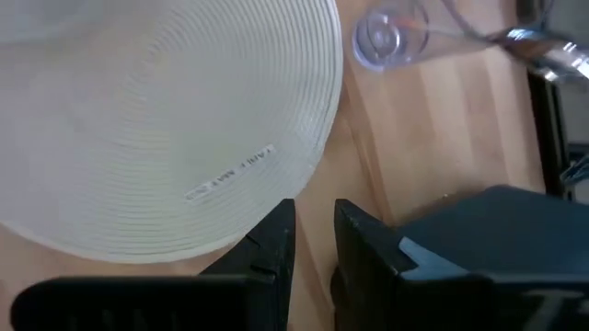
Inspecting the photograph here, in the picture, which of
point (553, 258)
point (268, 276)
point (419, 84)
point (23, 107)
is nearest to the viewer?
point (268, 276)

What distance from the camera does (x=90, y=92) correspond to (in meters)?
0.258

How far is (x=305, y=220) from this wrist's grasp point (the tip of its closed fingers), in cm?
20.8

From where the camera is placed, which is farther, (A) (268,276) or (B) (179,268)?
(B) (179,268)

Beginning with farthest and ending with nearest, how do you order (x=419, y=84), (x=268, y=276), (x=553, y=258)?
(x=419, y=84), (x=553, y=258), (x=268, y=276)

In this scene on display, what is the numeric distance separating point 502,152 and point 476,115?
2.34 inches

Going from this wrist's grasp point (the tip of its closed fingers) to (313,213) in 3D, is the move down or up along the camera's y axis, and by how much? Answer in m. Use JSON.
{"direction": "down", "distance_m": 0.031}

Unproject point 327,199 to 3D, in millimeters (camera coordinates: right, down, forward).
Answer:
(35, 36, 316)

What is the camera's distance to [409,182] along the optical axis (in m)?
0.336

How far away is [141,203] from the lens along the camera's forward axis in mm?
276

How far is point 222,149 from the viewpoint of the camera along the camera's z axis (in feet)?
0.942

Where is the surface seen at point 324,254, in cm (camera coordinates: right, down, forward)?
(3.2, 9.5, 32.2)

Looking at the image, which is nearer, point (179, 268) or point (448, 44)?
point (179, 268)

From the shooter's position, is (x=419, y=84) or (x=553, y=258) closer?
(x=553, y=258)

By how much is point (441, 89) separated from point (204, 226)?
0.293 m

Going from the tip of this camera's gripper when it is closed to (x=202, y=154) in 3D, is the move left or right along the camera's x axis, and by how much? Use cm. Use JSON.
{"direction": "left", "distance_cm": 9.8}

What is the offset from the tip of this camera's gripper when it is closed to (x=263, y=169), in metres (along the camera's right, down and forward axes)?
(-0.041, -0.015, 0.189)

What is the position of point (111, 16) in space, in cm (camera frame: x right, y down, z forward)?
(-15.7, -12.9, 25.6)

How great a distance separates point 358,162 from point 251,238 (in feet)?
0.849

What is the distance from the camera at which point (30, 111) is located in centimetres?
24.9

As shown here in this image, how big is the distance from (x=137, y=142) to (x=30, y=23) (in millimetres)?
123

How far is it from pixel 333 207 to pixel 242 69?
6.56 inches

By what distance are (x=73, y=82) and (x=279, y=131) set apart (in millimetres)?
184

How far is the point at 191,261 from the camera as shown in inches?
11.50

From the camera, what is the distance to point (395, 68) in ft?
1.045

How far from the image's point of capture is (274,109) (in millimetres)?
294

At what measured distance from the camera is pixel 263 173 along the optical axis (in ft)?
0.978
